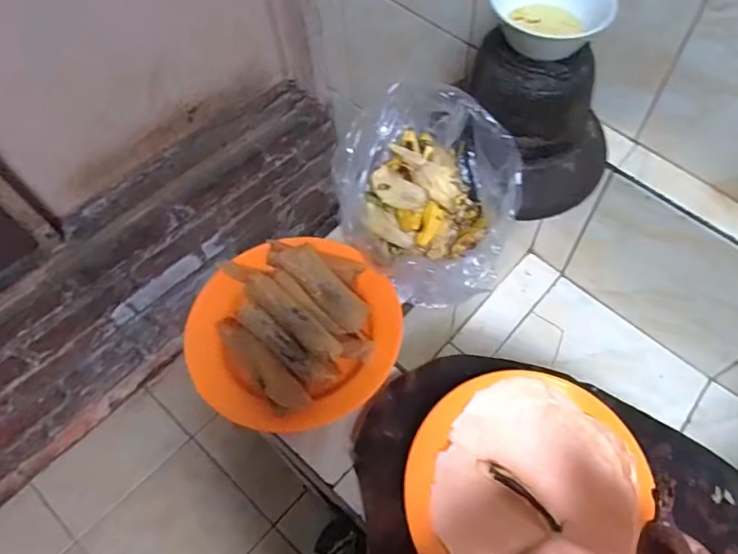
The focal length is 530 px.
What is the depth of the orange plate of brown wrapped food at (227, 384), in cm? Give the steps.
Edge pixels: (182, 335), (403, 335)
Real size ≈ 22.2 cm
Size in pixels = 403 − 182 = 221 px
Distance from the camera = focal length × real size ÷ size in pixels = 530 × 22.2 ÷ 221 = 53.2 cm
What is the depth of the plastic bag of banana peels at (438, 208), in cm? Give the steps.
Edge pixels: (428, 83), (428, 308)
Real size ≈ 24.9 cm
Size in pixels = 308 − 83 = 225 px
Distance from the camera = focal length × real size ÷ size in pixels = 530 × 24.9 ÷ 225 = 58.7 cm
